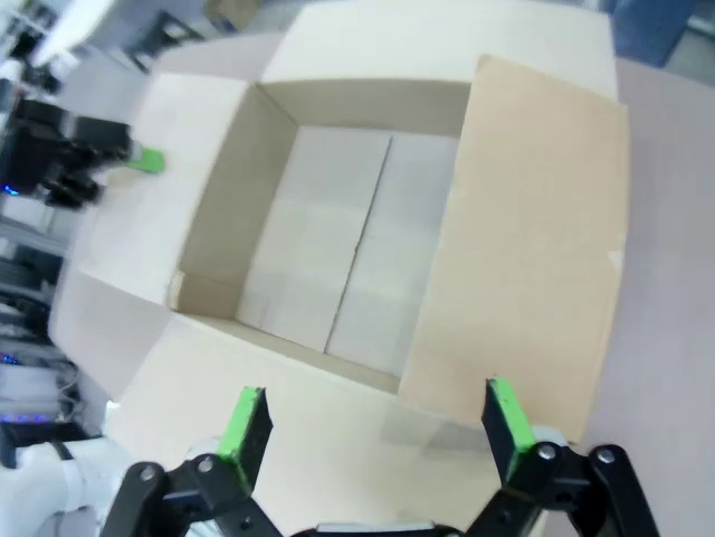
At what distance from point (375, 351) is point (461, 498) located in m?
0.18

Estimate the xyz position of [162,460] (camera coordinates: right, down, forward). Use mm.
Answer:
(-156, 145, 272)

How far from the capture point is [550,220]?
0.749 ft

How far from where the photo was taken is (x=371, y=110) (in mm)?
383

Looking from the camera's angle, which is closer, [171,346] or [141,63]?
[171,346]

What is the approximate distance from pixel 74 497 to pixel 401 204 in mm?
616

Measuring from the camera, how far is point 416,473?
0.771 ft

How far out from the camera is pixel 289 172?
45.0 cm

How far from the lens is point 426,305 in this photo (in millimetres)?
228

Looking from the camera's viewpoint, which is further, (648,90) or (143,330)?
(143,330)

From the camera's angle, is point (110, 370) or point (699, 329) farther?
point (110, 370)

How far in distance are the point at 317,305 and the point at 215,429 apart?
6.52 inches

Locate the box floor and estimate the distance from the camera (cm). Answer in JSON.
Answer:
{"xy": [336, 235], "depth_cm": 41.3}

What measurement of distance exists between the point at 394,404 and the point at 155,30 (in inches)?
83.27

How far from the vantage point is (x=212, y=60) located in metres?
0.57

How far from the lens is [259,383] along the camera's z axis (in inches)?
11.53

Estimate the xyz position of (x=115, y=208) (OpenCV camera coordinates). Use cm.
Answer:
(-25.3, -7.1, 36.3)

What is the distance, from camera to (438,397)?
220mm
